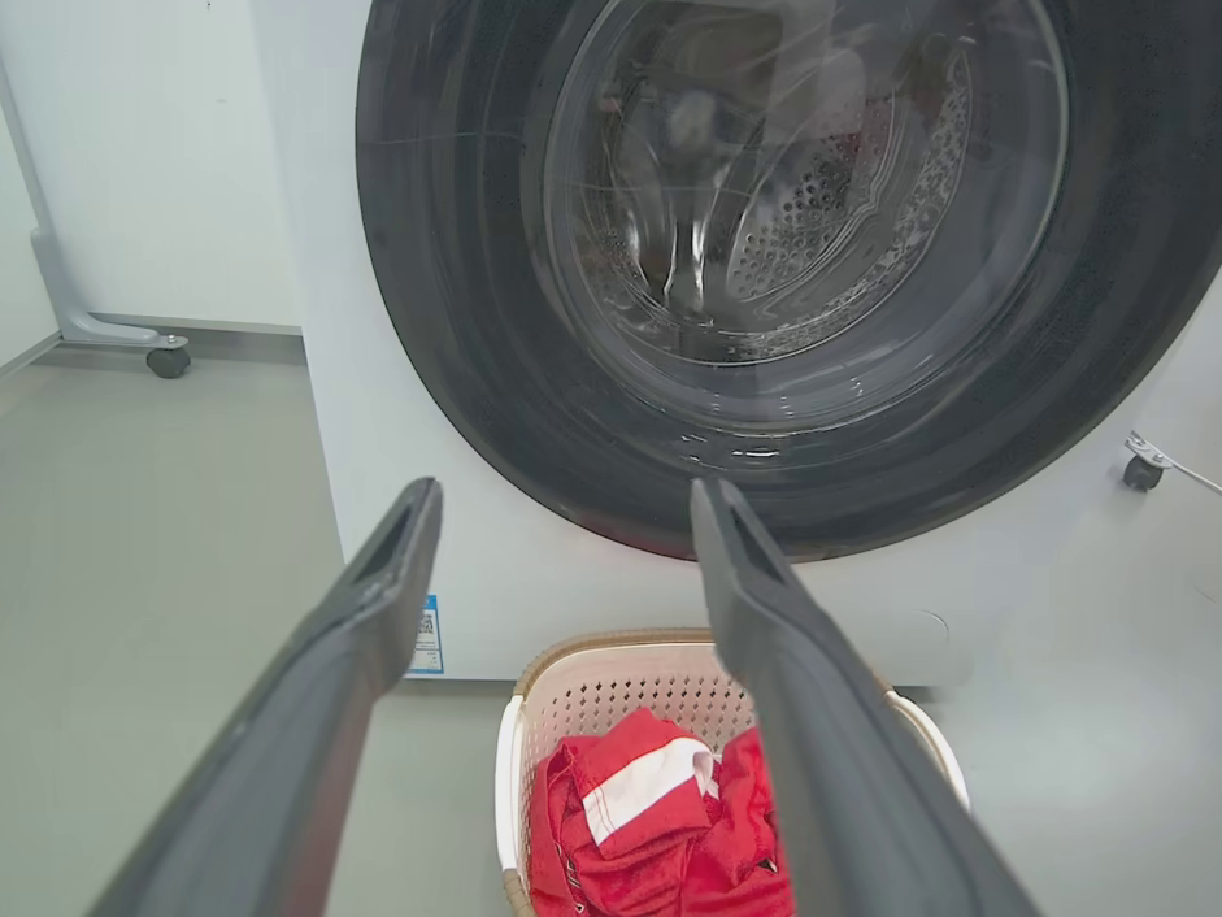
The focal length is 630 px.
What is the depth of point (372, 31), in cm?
30.0
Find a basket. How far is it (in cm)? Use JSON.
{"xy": [604, 674], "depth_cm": 52.5}
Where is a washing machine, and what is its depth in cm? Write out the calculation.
Pixel: (783, 237)
Opposite edges: (304, 333), (1178, 333)
Size in pixels = 1178 - 304 = 874 px
Actual size: about 55.3 cm
Distance from the camera = focal length * actual size / size in pixels = 630 * 55.3 / 874 = 39.9 cm
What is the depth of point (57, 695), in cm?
58.7
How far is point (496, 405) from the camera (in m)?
0.42
